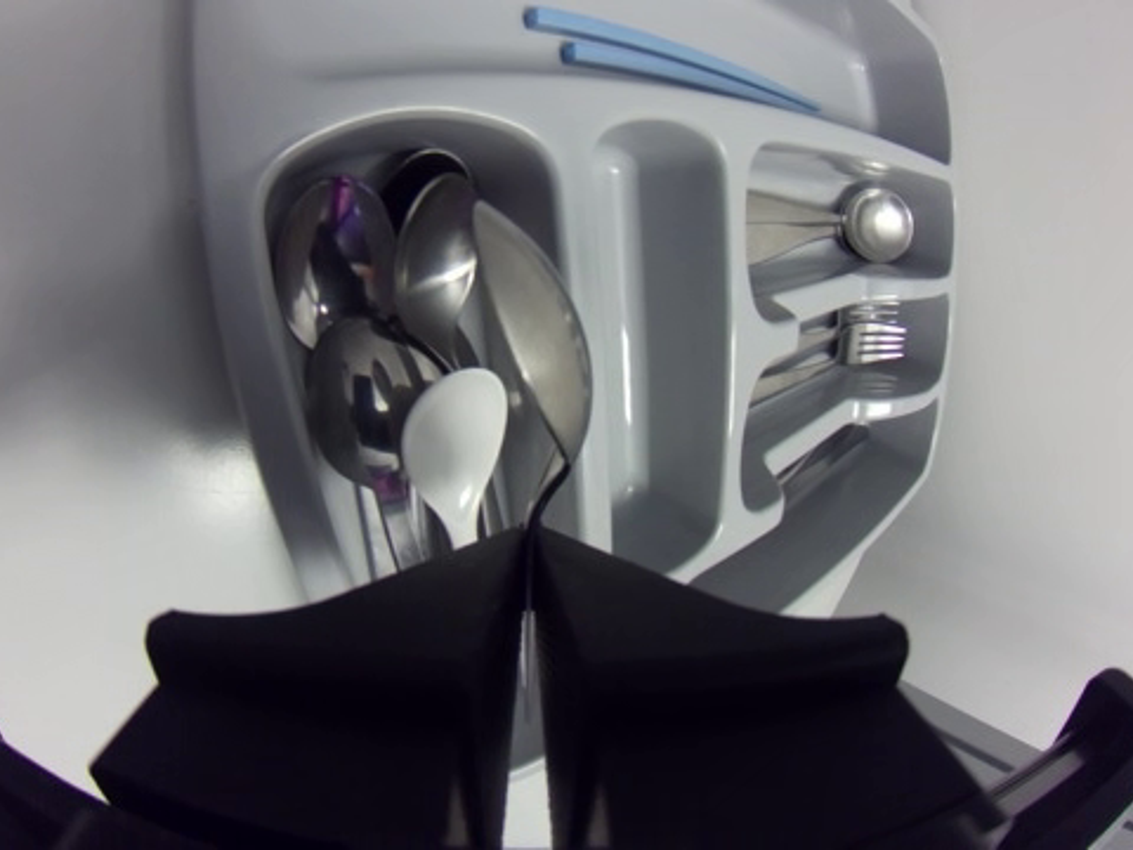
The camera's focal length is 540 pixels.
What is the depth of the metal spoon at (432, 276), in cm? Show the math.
True span ≈ 3.5 cm
Edge pixels: (419, 339), (454, 175)
Span in the image = √((454 − 419)² + (339 − 175)²) = 168 px
Depth = focal length × true span ÷ span in the image = 540 × 3.5 ÷ 168 = 11.2 cm
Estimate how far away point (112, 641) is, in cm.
10.1
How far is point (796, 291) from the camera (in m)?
0.19
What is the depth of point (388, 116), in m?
0.08
